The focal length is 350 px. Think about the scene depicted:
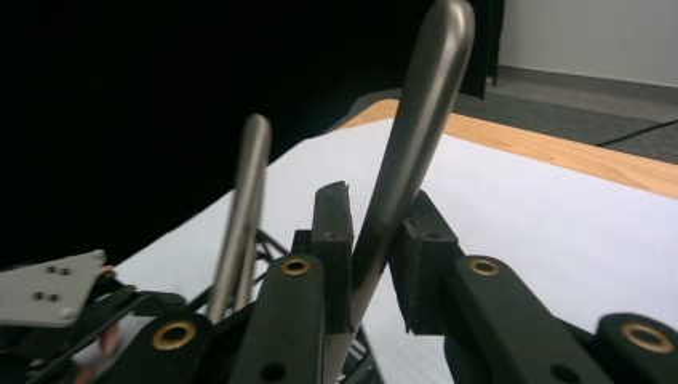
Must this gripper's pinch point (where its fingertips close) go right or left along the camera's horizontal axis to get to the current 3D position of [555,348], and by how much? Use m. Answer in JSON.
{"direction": "right", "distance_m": 0.023}

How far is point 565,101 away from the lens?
1528mm

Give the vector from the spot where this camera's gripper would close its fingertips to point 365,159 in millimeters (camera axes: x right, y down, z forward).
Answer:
(25, -47, 329)

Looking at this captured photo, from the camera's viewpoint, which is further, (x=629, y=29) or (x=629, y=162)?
(x=629, y=29)

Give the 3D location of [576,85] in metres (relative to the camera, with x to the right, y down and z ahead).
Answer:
(1.069, -0.476, 1.549)

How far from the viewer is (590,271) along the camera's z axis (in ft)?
0.846

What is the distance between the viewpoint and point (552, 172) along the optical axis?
34.7cm

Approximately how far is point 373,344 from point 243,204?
162 millimetres

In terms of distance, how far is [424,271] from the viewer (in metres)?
0.077

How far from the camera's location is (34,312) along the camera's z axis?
0.192 m

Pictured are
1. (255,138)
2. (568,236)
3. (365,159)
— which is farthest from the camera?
(365,159)

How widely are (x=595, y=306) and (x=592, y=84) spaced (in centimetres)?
165.5

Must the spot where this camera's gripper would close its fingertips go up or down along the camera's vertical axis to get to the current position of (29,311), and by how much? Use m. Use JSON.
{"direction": "down", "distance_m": 0.060}

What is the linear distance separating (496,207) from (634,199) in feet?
0.361

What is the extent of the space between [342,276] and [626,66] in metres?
1.828

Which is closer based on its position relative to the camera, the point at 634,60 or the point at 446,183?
the point at 446,183

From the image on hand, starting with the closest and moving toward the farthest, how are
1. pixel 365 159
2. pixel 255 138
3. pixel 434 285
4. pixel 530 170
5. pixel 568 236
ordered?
pixel 434 285 → pixel 255 138 → pixel 568 236 → pixel 530 170 → pixel 365 159

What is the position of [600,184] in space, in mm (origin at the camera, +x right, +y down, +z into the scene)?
(242, -6, 319)

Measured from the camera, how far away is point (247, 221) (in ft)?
0.528

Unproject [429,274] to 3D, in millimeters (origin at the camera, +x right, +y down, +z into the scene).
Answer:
(20, 18, 77)

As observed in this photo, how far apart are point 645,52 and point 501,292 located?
1.793 meters

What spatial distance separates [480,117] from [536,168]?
1.364 m

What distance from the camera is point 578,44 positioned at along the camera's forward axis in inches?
57.83

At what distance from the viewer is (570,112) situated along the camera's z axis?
4.819ft

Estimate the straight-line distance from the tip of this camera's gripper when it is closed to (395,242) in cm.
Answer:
2.7

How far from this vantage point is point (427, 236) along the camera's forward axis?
7.7 cm
